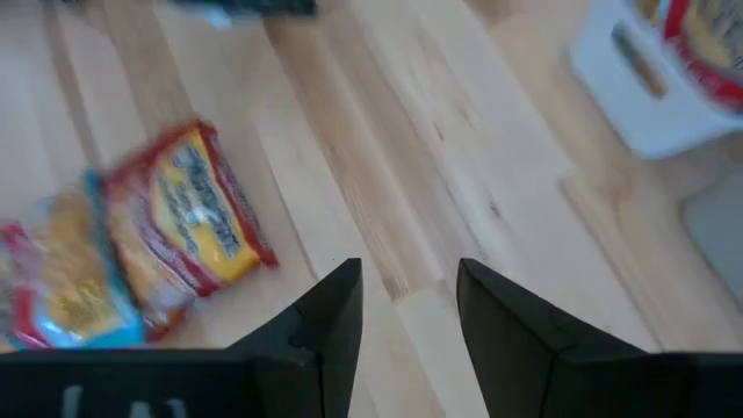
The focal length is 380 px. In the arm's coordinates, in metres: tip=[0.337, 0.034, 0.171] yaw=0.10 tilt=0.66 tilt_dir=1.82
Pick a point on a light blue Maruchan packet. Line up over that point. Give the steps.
Light blue Maruchan packet: pixel (76, 312)
Spot straight below the gripper: (418, 305)
Gap right in the picture ≈ -0.224 m
Gap up in the picture ≈ -0.008 m
Picture right, in the arm's axes = (cos(yaw), sin(yaw)) = (cos(0.10), sin(0.10)) = (0.995, 0.100)
Picture up, in the arm's axes = (-sin(yaw), cos(yaw)) = (-0.100, 0.995)
Move = gap right * picture right + gap up * picture up = -0.224 * (0.995, 0.100) + (-0.008) * (-0.100, 0.995) = (-0.222, -0.030) m
New position = tip + move = (0.337, 0.034) + (-0.222, -0.030) = (0.115, 0.004) m
Distance to move = sqrt((-0.222)^2 + (-0.030)^2) = 0.224 m
Lined up before moving (within 0.02 m)? 0.224 >= 0.02, so no
